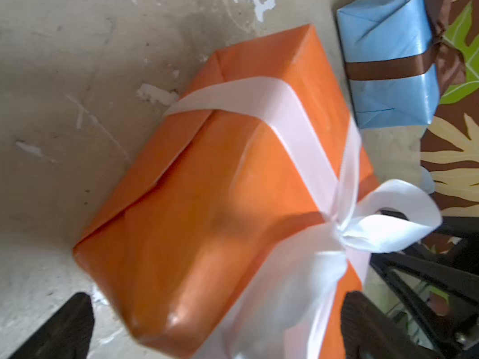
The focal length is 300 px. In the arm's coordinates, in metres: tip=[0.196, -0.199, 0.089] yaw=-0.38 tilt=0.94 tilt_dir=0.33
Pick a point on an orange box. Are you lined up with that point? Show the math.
Orange box: pixel (211, 197)
Where the gripper would land if it went straight down: (222, 310)
Error right in the picture ≈ -0.001 m
Error up in the picture ≈ 0.033 m
Picture right, in the arm's axes = (cos(yaw), sin(yaw)) = (cos(-0.38), sin(-0.38)) = (0.929, -0.371)
Picture up, in the arm's axes = (-sin(yaw), cos(yaw)) = (0.371, 0.929)
Move = error right × picture right + error up × picture up = -0.001 × (0.929, -0.371) + 0.033 × (0.371, 0.929) = (0.011, 0.031) m
Target = tip + move = (0.196, -0.199) + (0.011, 0.031) = (0.207, -0.168) m
Distance to move = √(0.011² + 0.031²) = 0.033 m
Lined up (within 0.02 m)? 0.033 ≥ 0.02, so no
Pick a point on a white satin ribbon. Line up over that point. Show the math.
White satin ribbon: pixel (309, 266)
Where the gripper would land if it went straight down: (222, 310)
Error right in the picture ≈ 0.028 m
Error up in the picture ≈ 0.009 m
Picture right, in the arm's axes = (cos(yaw), sin(yaw)) = (cos(-0.38), sin(-0.38)) = (0.929, -0.371)
Picture up, in the arm's axes = (-sin(yaw), cos(yaw)) = (0.371, 0.929)
Move = error right × picture right + error up × picture up = 0.028 × (0.929, -0.371) + 0.009 × (0.371, 0.929) = (0.029, -0.002) m
Target = tip + move = (0.196, -0.199) + (0.029, -0.002) = (0.225, -0.201) m
Distance to move = √(0.029² + (-0.002)²) = 0.029 m
Lined up already (within 0.02 m)? 0.029 ≥ 0.02, so no
